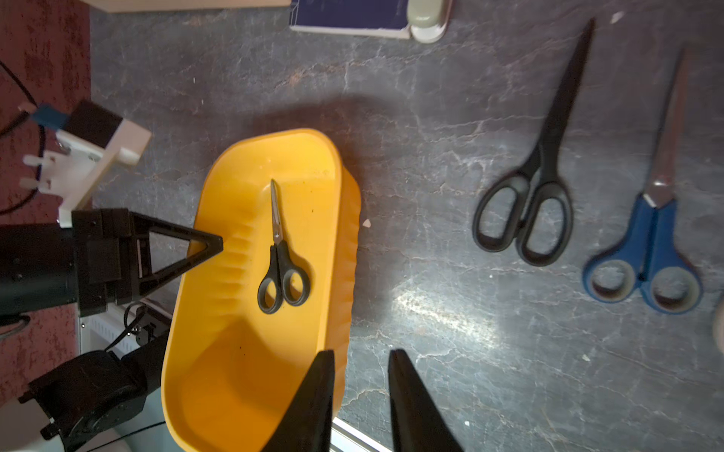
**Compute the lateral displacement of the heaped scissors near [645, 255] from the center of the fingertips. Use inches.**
8.4 in to the right, approximately.

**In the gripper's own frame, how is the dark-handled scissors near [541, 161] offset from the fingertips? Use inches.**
Shift 5.8 in to the right, 1.5 in up and 5.7 in forward.

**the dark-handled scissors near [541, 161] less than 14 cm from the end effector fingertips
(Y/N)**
N.

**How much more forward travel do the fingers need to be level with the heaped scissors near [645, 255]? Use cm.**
9.9 cm.

